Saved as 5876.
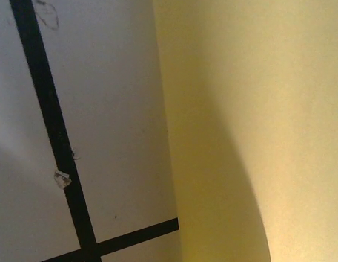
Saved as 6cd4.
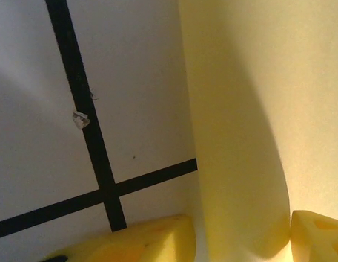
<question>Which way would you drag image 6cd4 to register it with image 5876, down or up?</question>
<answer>down</answer>
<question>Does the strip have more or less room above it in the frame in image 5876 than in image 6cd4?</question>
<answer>more</answer>
